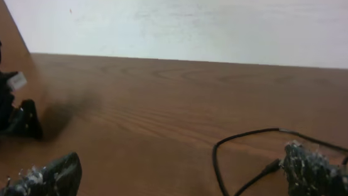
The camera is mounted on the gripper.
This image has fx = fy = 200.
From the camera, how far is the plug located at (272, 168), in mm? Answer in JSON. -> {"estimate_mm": 283}
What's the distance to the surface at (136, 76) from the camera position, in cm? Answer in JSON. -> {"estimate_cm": 59.0}
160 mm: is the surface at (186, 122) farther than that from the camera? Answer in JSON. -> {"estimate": true}
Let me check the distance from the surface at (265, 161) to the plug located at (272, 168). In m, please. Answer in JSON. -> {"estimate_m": 0.015}
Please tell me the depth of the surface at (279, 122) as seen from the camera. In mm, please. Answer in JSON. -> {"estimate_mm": 361}
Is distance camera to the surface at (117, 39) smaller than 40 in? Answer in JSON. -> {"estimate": true}
